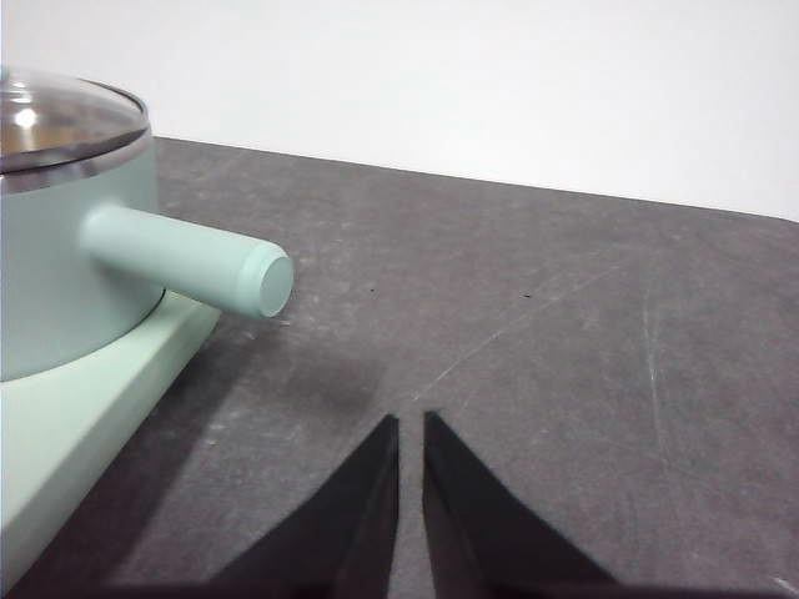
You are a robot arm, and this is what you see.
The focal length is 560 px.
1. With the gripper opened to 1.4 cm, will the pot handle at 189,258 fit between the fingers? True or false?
False.
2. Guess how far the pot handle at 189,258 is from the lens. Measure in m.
0.216 m.
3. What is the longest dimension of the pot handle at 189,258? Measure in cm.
8.8 cm.
